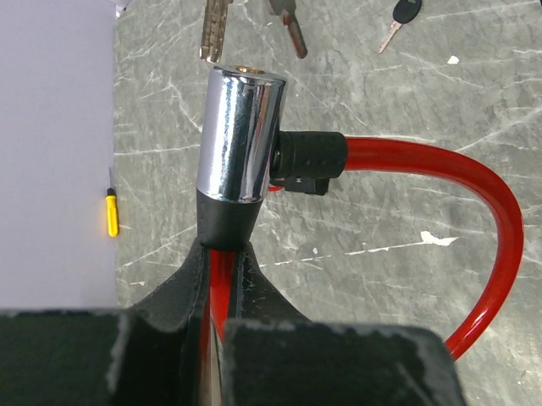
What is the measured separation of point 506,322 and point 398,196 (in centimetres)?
14.5

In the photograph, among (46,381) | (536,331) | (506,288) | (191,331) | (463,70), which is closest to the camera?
(46,381)

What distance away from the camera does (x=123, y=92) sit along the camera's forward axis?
760 mm

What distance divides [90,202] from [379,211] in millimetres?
558

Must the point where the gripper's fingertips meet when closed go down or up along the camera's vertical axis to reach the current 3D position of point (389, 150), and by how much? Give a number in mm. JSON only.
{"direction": "up", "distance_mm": 38}

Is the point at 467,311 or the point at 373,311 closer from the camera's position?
the point at 467,311

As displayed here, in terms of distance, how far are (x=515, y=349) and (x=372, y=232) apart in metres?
0.157

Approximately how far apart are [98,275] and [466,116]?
64.5cm

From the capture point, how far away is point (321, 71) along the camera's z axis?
46.5cm

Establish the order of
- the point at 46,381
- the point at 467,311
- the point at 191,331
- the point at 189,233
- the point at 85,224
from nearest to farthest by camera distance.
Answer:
the point at 46,381, the point at 191,331, the point at 467,311, the point at 189,233, the point at 85,224

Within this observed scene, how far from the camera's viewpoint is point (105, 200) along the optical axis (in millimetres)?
723

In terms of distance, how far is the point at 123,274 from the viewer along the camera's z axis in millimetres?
685

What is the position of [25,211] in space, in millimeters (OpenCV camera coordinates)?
(-423, 15, 596)

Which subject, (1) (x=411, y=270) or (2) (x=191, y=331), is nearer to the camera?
(2) (x=191, y=331)

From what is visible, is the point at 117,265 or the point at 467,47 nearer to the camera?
the point at 467,47

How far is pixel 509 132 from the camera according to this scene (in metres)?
0.339

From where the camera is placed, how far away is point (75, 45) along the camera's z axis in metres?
0.739

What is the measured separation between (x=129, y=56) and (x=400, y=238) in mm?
673

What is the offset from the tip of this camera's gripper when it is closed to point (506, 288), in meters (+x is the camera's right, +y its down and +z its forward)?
(0.158, 0.033, 0.081)

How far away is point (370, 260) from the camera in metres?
0.401

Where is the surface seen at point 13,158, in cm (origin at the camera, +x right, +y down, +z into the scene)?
(-44.7, -7.7, 59.7)

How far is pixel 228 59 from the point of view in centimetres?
57.2

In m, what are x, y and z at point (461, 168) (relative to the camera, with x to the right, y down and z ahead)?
(0.081, -0.015, 0.161)

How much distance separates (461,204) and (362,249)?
4.17 inches

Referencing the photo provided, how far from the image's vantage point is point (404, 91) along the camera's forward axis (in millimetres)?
399

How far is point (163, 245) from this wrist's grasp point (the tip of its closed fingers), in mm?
504

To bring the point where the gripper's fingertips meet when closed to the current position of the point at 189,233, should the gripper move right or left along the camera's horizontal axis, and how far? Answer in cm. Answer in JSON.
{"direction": "left", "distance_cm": 11.5}
